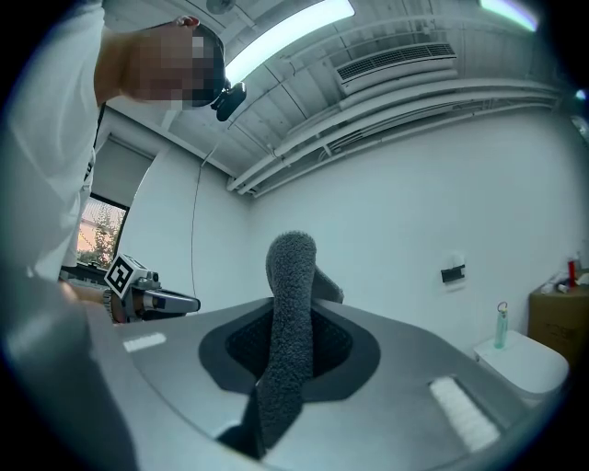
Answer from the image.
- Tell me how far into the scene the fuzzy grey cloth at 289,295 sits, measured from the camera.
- 0.09m
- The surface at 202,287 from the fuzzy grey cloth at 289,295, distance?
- 1.76m
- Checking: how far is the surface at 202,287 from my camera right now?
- 1.36m
